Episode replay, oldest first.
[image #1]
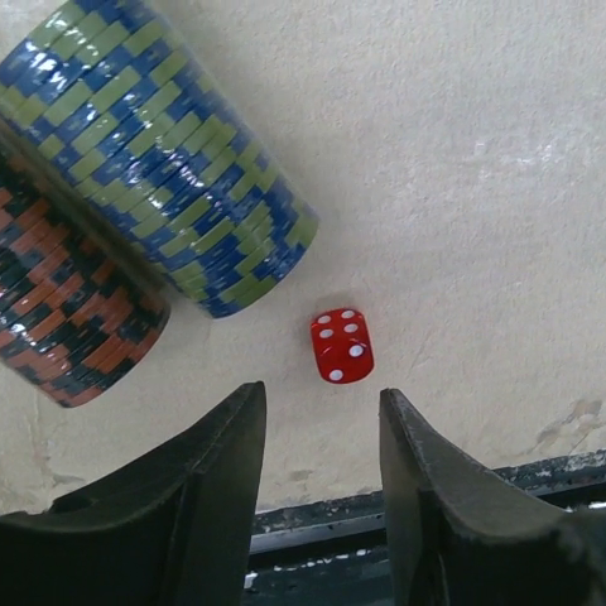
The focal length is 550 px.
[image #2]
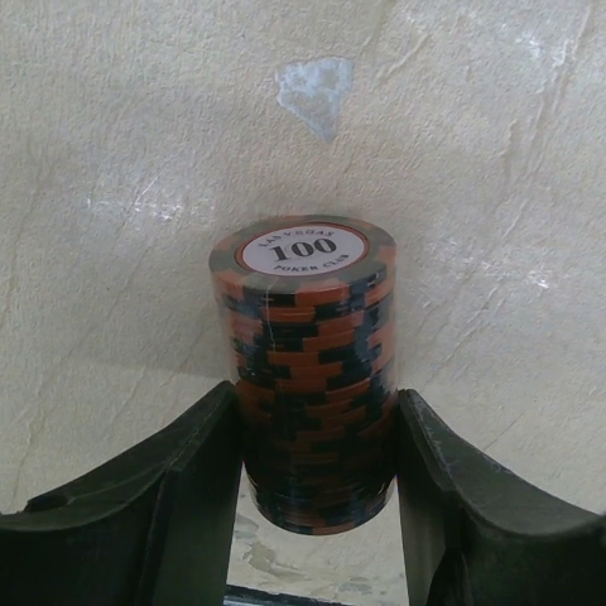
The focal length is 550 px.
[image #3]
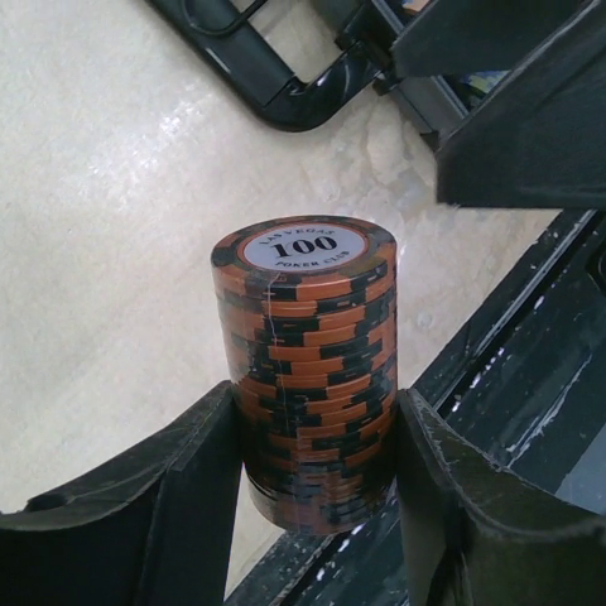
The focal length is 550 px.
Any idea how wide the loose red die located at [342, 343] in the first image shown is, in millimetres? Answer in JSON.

{"estimate_mm": 18}

